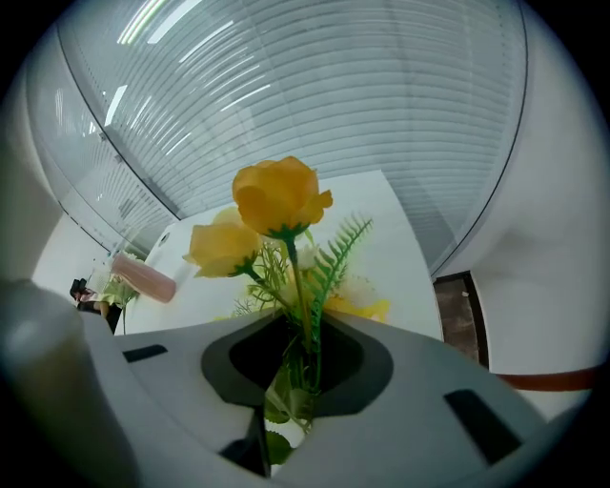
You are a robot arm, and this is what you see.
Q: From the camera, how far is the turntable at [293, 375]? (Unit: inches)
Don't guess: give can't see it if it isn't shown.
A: can't see it
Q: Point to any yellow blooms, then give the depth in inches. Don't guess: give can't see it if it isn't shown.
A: [279, 195], 2.6 in
